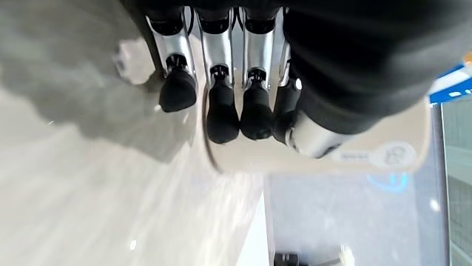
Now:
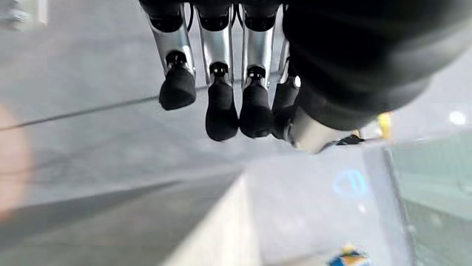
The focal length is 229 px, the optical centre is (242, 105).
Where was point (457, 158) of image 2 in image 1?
out of view
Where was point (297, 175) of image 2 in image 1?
hidden
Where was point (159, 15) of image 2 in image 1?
on the gripper
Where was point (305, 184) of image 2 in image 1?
hidden
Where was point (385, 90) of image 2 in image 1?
on the gripper
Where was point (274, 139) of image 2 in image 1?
hidden
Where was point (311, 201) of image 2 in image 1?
hidden
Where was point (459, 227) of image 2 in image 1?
out of view
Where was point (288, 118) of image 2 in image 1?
on the gripper
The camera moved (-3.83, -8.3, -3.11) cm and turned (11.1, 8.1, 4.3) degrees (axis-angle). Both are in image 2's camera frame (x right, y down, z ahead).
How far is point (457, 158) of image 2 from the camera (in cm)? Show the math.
Match in image 1: out of view, so can't triangulate
Depth by eye ≈ 45.9 cm
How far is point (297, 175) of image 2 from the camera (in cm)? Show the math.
Match in image 1: hidden, so can't triangulate
Depth by eye ≈ 46.9 cm
